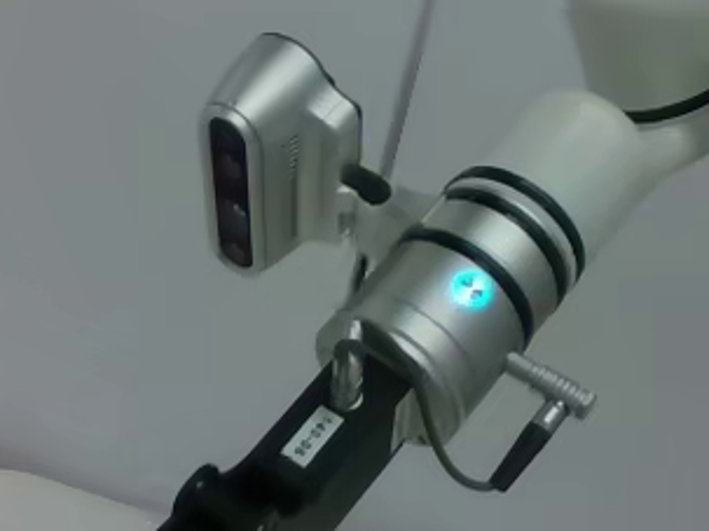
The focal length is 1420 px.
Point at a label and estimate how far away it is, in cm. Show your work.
Location: (321, 424)
Opposite edges: (292, 459), (332, 413)
Size in pixels = √((332 − 292)² + (459 − 413)²) = 61 px
Physical size ≈ 2.2 cm
Depth = focal length × physical size / size in pixels = 1420 × 2.2 / 61 = 51.2 cm
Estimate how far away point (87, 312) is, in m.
0.92
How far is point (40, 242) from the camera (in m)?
0.92
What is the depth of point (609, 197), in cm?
54.4
